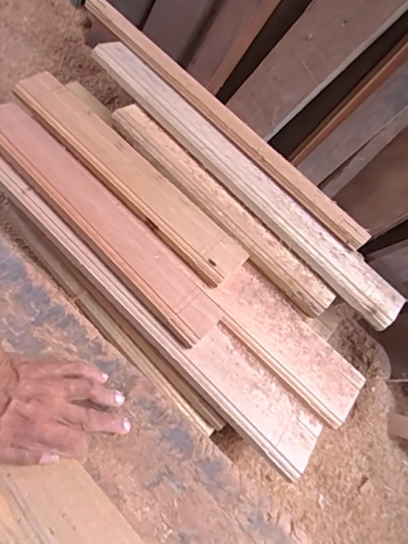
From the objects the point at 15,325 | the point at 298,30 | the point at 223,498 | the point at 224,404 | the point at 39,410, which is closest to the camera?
the point at 39,410

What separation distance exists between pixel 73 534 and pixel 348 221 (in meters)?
0.593

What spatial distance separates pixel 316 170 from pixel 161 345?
1.380 feet

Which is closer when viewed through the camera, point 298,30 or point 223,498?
point 223,498

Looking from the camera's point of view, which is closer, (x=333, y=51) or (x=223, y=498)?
(x=223, y=498)

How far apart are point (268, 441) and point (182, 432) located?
0.199 m

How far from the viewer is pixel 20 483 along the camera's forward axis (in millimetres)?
383

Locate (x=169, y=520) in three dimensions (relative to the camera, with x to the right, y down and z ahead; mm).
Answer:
(-36, 241, 420)

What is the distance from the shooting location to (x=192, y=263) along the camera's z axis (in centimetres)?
68.5

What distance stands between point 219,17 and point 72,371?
67.9cm

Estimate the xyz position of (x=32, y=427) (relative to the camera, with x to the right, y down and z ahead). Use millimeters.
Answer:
(-158, 141, 376)

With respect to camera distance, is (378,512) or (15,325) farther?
(378,512)

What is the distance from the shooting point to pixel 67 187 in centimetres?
64.2

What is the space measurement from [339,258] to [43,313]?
1.569ft

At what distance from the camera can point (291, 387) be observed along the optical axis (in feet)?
2.218

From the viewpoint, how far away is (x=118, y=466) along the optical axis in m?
0.437

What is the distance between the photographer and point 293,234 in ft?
2.380

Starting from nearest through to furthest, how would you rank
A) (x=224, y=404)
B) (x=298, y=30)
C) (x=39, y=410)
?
(x=39, y=410), (x=224, y=404), (x=298, y=30)

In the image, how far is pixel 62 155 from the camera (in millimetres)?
691

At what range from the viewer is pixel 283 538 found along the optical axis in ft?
1.402

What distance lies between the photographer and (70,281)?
67.6 centimetres

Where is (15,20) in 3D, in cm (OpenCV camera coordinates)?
(-49.0, -65.2, 101.4)

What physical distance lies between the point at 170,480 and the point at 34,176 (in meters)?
0.474
